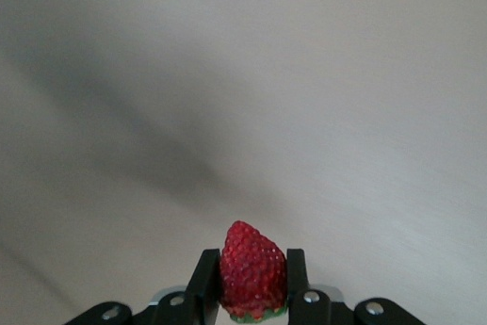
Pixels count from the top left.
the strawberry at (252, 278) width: 0.026 m
